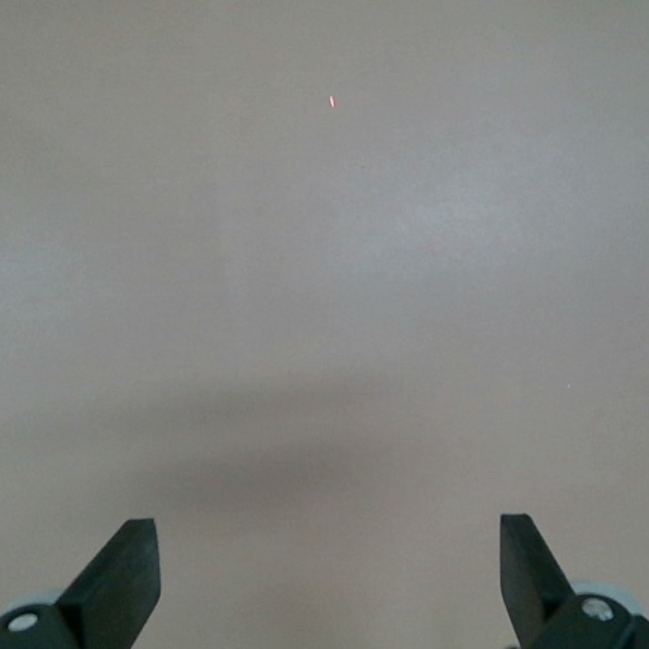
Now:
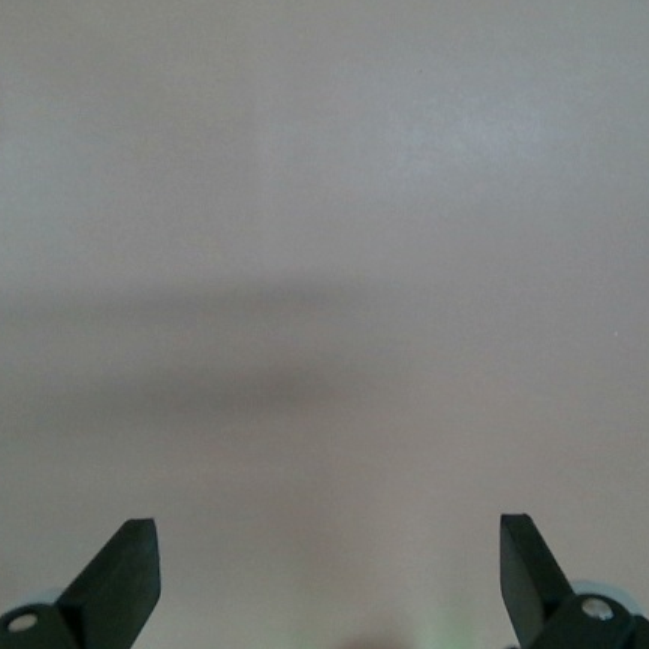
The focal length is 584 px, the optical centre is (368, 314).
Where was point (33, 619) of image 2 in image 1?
on the gripper
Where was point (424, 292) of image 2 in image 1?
[384, 361]
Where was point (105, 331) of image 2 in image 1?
[94, 421]
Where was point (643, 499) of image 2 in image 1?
[620, 547]
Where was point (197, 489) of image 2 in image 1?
[185, 569]
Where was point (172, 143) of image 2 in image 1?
[148, 247]
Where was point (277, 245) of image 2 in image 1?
[246, 329]
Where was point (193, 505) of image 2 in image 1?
[181, 586]
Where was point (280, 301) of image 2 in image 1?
[252, 380]
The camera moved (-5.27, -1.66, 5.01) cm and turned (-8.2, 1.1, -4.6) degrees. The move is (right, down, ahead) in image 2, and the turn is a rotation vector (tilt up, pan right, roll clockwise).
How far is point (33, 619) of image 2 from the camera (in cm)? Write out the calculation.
Match in image 1: it moves with the camera, so can't triangulate
Depth by eye ≈ 10.8 cm
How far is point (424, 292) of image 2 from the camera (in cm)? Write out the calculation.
Match in image 1: (384, 361)
Lens distortion: small
Corrected for the turn = (384, 361) rotated by (8.2, -1.1, 4.6) degrees = (372, 278)
Disparity in x = 372 - 424 = -52 px
Pixels from centre = 372 - 368 = 4 px
Depth = (focal length · move right - pixels from centre · move ahead) / disparity = (584 · (-5.27) - 4 · 5.01) / (-52) = (-3077.68 - 20.04) / (-52) = -3097.72 / (-52) = 59.6 cm
